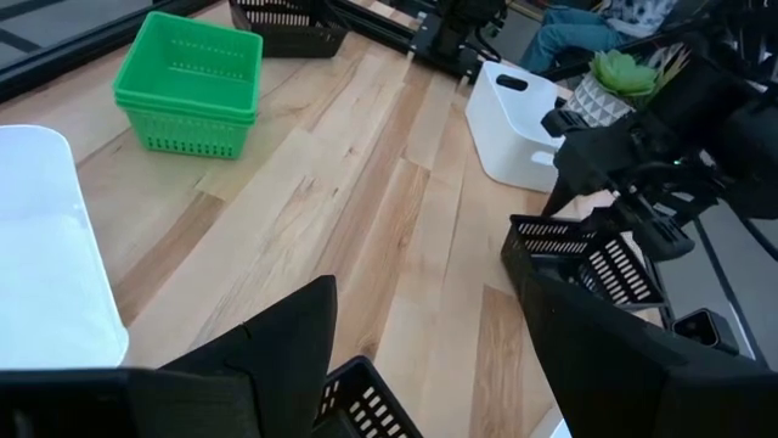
Is the white basket at (517,147) to the gripper's left or to its right? -> right
Along the line the hand is pointing, how far ahead of the fingertips does the white basket at (517,147) lie? I need it in cm. Leave out the unit. -> 40.7
